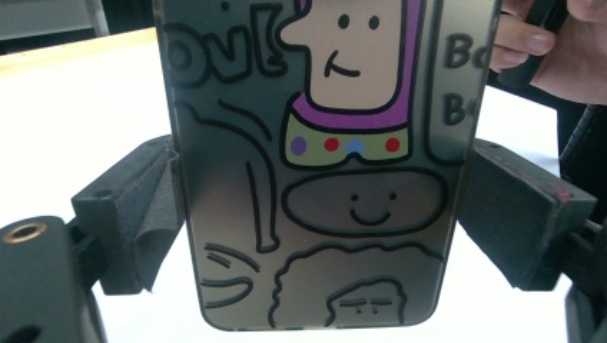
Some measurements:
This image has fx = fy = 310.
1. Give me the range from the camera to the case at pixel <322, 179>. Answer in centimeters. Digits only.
7.7
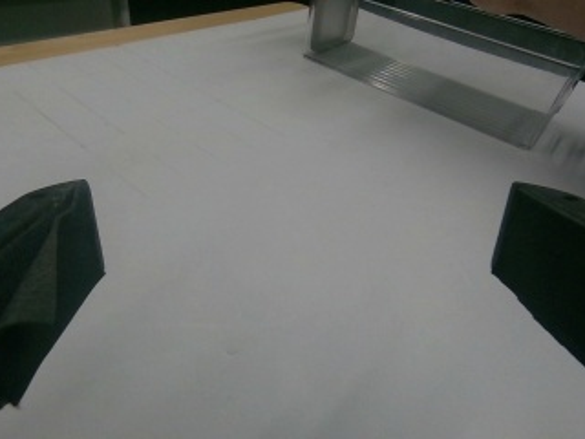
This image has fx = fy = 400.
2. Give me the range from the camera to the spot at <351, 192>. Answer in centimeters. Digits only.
26.8
